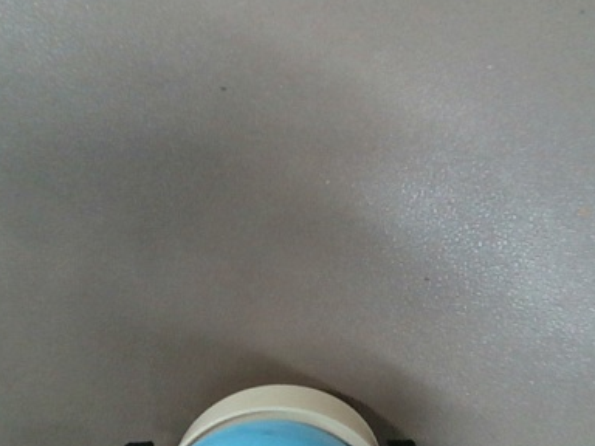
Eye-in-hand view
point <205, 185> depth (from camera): 159 millimetres
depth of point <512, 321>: 155 millimetres
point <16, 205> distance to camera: 162 millimetres
